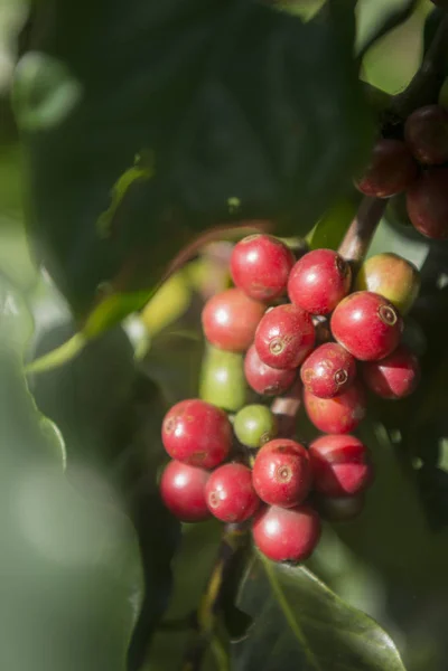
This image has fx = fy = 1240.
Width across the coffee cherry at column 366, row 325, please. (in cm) 1.4 cm.
